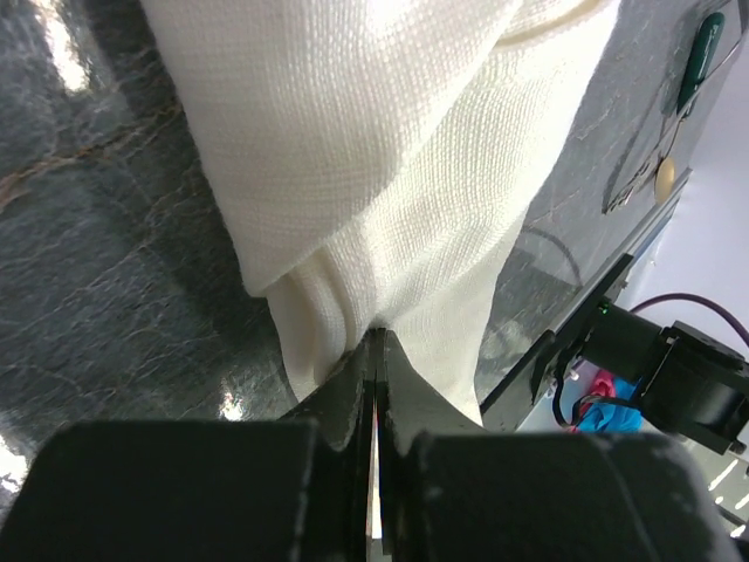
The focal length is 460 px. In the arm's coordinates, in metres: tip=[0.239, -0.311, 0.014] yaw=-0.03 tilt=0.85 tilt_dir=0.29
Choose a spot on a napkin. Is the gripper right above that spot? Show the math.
Napkin: at (386, 152)
Going straight down, the gripper lands at: (356, 327)
Offset right in the image: about -0.015 m, ignoring height (the point only appears right of the landing spot because of the viewpoint)
Offset up in the image: about 0.072 m
Image right, in the arm's axes = (cos(yaw), sin(yaw)) = (cos(-0.03), sin(-0.03)) = (1.000, -0.030)
Image up, in the arm's axes = (-sin(yaw), cos(yaw)) = (0.030, 1.000)
Move = offset right * image right + offset up * image up = -0.015 * (1.000, -0.030) + 0.072 * (0.030, 1.000) = (-0.013, 0.072) m
Target = tip + move = (0.239, -0.311) + (-0.013, 0.072) = (0.226, -0.239) m
Length of the move = sqrt((-0.013)^2 + 0.072^2) = 0.073 m
Lined up (within 0.02 m)? 0.073 >= 0.02, so no
